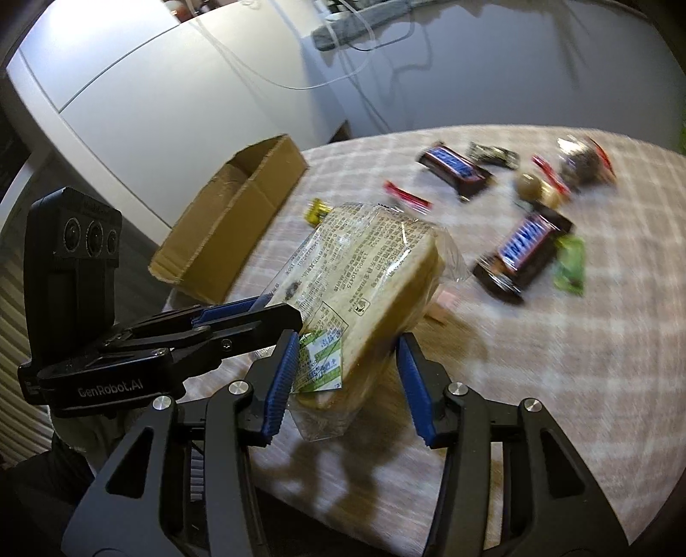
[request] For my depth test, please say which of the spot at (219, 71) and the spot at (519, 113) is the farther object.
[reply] the spot at (519, 113)
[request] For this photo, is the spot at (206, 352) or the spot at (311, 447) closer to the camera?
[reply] the spot at (206, 352)
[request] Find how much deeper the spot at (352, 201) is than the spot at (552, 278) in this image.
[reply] 142 mm
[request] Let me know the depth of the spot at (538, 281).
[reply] 144 mm
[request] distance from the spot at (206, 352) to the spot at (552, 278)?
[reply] 209 mm
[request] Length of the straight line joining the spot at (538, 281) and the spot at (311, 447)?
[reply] 194 mm
